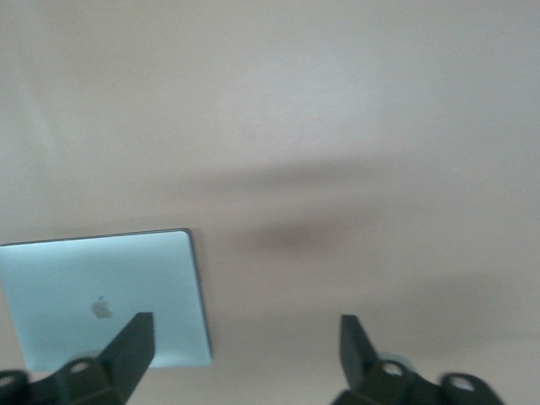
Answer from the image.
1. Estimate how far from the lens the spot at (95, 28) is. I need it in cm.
40.7 cm
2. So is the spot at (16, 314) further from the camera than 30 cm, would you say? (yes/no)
Yes
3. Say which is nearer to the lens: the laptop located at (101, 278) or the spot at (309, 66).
The spot at (309, 66)
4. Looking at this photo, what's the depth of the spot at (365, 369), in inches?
4.4 in
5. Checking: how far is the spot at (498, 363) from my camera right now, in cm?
45.5 cm
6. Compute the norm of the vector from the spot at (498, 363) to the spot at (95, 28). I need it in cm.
70.2 cm
